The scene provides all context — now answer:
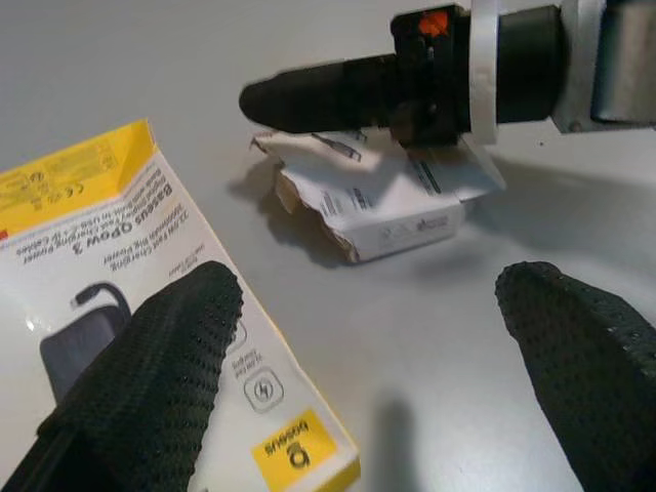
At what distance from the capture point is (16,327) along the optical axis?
0.502 feet

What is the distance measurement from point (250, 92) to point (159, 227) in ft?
0.27

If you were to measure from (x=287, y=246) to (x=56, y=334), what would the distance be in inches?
4.15

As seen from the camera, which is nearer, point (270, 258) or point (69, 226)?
point (69, 226)

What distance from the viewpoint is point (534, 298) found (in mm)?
89

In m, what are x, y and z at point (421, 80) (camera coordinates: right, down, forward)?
(0.038, -0.069, 0.174)

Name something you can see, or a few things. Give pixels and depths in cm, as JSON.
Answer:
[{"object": "white box", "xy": [400, 205], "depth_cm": 20.4}, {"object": "carton", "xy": [103, 216], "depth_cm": 18.4}]

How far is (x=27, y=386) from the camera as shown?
0.14 metres

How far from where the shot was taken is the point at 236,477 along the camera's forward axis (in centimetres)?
12.9

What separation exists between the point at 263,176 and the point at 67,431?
20.2 cm

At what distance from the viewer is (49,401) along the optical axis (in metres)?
0.14

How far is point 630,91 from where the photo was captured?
15.1 cm

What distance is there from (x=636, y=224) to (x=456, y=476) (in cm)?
15.8

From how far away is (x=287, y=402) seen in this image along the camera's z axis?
0.460 ft

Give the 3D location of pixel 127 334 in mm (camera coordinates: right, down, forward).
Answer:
(-34, 15, 69)

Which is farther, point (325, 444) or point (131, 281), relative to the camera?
point (131, 281)

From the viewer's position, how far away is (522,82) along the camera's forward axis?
168mm

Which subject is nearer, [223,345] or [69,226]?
[223,345]
